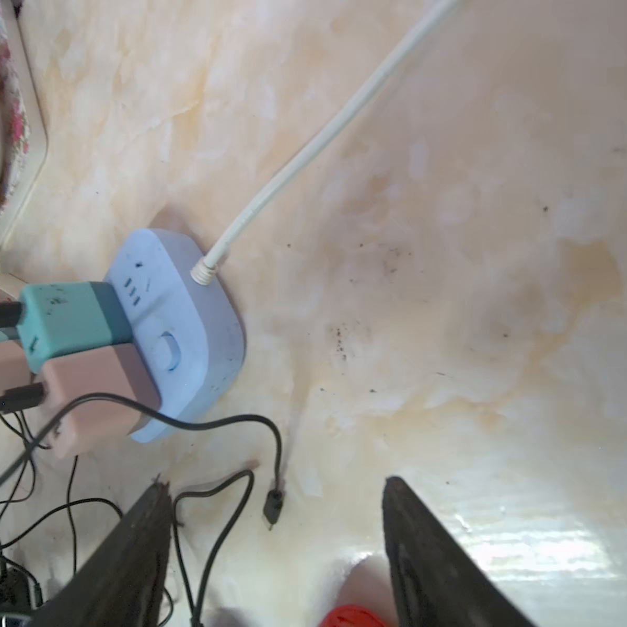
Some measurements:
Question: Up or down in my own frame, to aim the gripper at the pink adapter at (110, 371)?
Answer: down

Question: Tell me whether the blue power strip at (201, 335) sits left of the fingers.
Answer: yes

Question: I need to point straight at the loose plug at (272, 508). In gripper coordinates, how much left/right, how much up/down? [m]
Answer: left: 0.003 m, then down: 0.081 m

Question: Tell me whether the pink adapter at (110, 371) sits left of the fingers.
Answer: yes

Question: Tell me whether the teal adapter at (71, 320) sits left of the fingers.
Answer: yes

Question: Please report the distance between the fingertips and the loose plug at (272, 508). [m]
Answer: 0.098 m

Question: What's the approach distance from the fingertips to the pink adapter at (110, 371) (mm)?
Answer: 83 mm

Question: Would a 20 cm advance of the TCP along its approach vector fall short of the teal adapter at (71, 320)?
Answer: no

